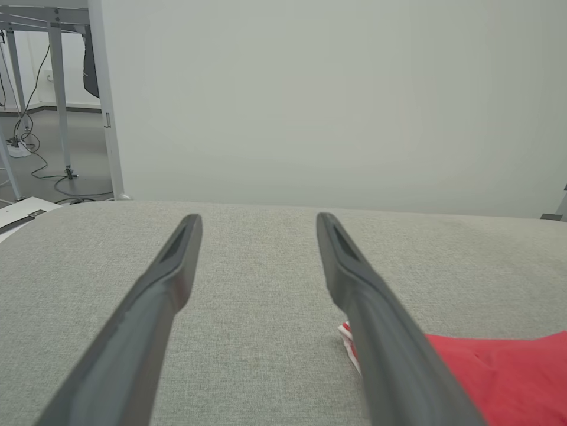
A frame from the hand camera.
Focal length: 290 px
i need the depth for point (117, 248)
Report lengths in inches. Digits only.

12.6

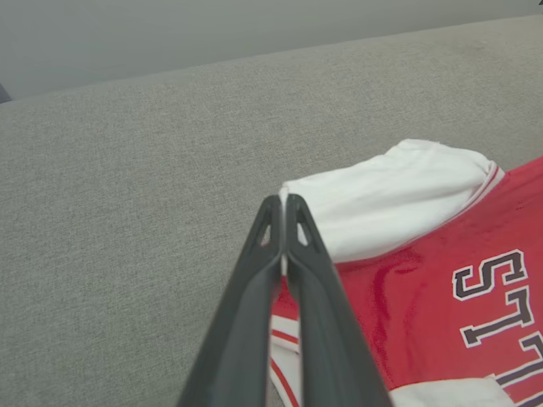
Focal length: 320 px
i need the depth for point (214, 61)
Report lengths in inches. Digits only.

21.4

